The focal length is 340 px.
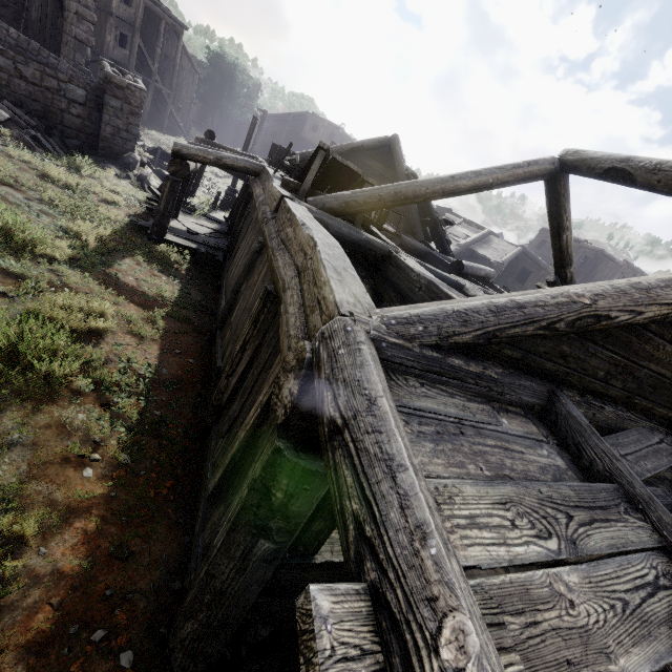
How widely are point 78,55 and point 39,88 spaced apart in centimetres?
710

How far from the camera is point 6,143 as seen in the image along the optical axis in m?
9.74

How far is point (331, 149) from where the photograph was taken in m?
14.0

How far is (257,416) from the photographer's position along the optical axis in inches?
120

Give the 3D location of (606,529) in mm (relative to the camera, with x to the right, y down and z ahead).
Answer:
(1620, 1161, 2014)

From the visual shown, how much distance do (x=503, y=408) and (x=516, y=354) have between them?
0.46 metres

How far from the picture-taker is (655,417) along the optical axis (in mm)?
3988

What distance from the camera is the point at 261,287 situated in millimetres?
4938

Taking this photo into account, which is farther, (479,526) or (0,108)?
(0,108)

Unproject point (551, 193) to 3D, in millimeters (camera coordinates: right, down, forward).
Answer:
(4633, -3055, 7215)

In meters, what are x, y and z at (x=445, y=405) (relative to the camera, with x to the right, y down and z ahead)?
(0.75, 0.48, 2.29)

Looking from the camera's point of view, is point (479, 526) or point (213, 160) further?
point (213, 160)

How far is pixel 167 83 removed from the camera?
34219mm

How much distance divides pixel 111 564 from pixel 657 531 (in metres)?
4.58

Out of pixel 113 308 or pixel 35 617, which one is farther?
pixel 113 308

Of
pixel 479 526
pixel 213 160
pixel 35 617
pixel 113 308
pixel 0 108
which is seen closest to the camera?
pixel 479 526

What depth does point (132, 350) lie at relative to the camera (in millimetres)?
5633

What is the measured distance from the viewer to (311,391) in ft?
7.10

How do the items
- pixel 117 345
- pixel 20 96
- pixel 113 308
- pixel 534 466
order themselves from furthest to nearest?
pixel 20 96 → pixel 113 308 → pixel 117 345 → pixel 534 466

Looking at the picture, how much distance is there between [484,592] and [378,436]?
75 cm

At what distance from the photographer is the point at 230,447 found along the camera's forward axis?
11.1ft

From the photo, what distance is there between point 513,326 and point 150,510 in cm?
426

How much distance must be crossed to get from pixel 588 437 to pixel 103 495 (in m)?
4.83
